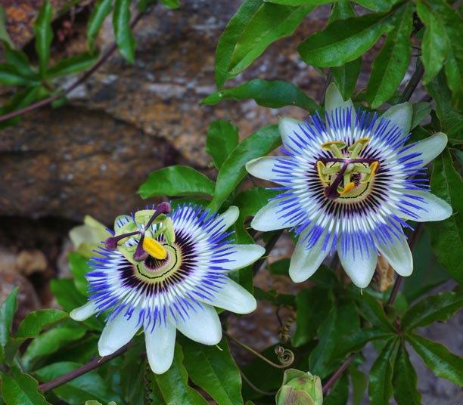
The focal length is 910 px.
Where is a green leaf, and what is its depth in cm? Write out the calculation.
Location: (266, 95)
Opposite edges: (203, 100), (318, 106)
Span in pixels = √((318 - 203)² + (106 - 100)²) = 115 px
True span ≈ 5.2 cm
Distance = focal length · true span / span in pixels = 910 · 5.2 / 115 = 41.1 cm
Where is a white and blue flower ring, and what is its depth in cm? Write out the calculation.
Location: (350, 188)
Opposite edges: (262, 230), (439, 132)
Span in pixels = √((439 - 262)² + (230 - 132)²) = 202 px
True span ≈ 8.3 cm
Distance = focal length · true span / span in pixels = 910 · 8.3 / 202 = 37.4 cm
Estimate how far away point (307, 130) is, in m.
0.383
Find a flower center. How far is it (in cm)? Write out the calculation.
Location: (346, 170)
Opposite edges: (345, 143), (346, 199)
Span in pixels = √((346 - 345)² + (199 - 143)²) = 56 px
True span ≈ 2.3 cm
Distance = focal length · true span / span in pixels = 910 · 2.3 / 56 = 37.4 cm
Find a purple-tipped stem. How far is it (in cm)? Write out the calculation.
Location: (116, 239)
Opposite edges: (104, 246), (139, 230)
Span in pixels = √((139 - 104)² + (246 - 230)²) = 38 px
True span ≈ 1.5 cm
Distance = focal length · true span / span in pixels = 910 · 1.5 / 38 = 35.9 cm
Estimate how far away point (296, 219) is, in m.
0.369
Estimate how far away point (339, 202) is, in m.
0.377
